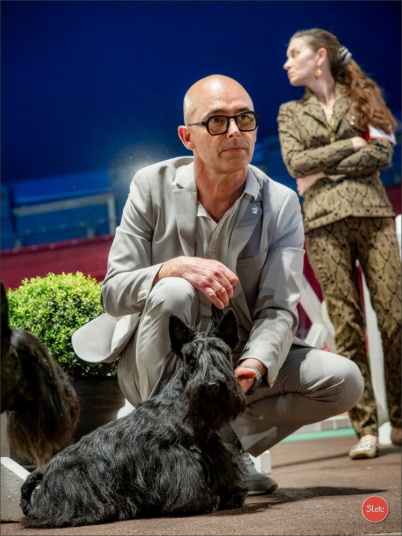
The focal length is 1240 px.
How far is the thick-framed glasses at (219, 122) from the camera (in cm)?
293.3
